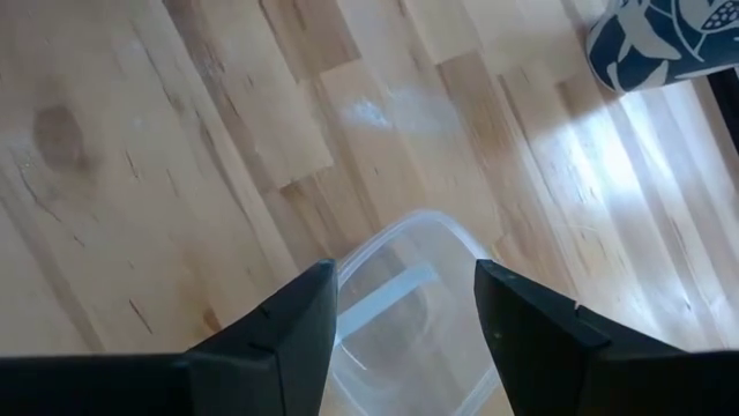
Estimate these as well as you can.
Q1. My fingers vs the blue-and-white patterned cup: how far apart, left to right? In m, please.
A1. 0.173m right or so.

Q2. How much higher or lower than the tool line is the blue-and-white patterned cup, as seen by the wrist camera? In m, please.
A2. Go 0.072m up.

Q3. 0.3m forward along the gripper axis — would that still leave it short of the blue-and-white patterned cup?
A3. No.

